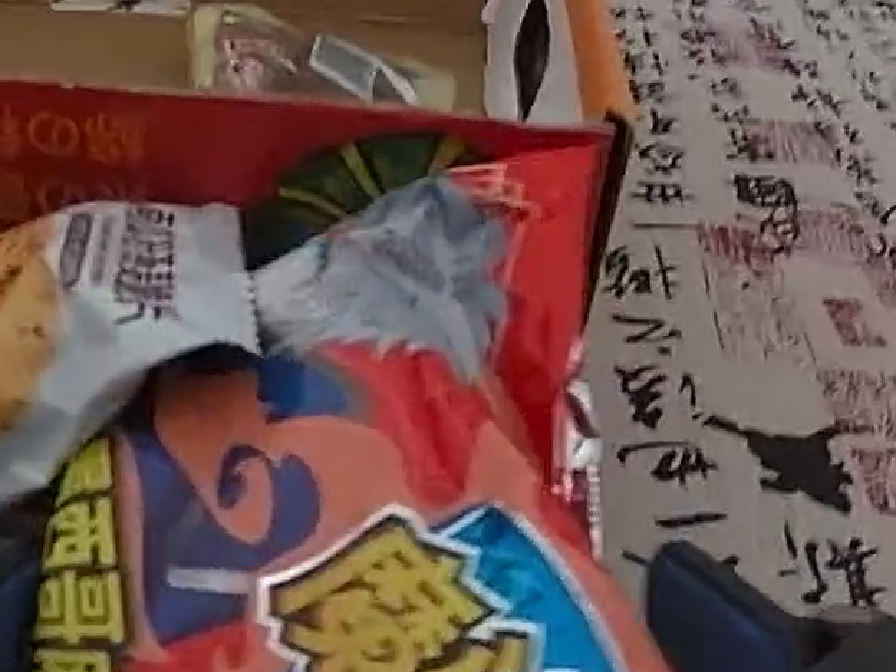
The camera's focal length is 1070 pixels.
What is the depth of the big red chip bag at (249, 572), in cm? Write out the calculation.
Physical size ≈ 6.2 cm
Edge pixels: (38, 615), (570, 507)
Size in the image = √((570 - 38)² + (615 - 507)²) = 543 px
Distance = focal length · physical size / size in the image = 1070 · 6.2 / 543 = 12.2 cm
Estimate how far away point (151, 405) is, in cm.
14.8
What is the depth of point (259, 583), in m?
0.116
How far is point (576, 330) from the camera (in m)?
0.157
